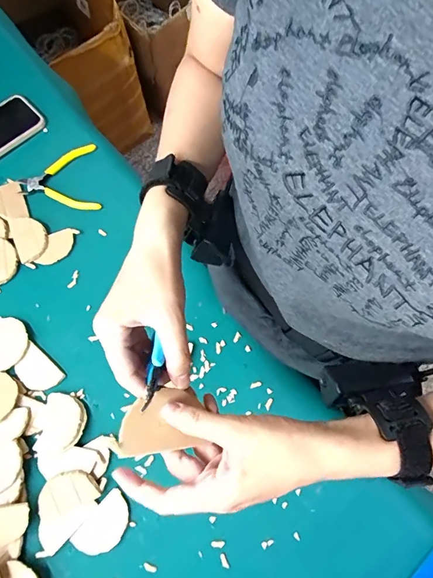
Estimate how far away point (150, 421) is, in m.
0.270
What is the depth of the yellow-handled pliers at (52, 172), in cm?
57.2
